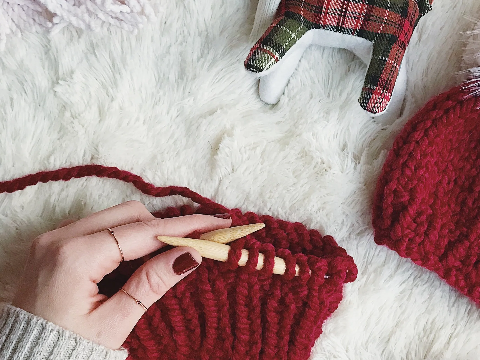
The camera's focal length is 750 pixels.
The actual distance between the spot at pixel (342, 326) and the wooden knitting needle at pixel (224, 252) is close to 11.8 cm.
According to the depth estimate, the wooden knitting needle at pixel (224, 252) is 53.8 cm from the camera.
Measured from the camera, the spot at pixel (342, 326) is 58.6 cm away.
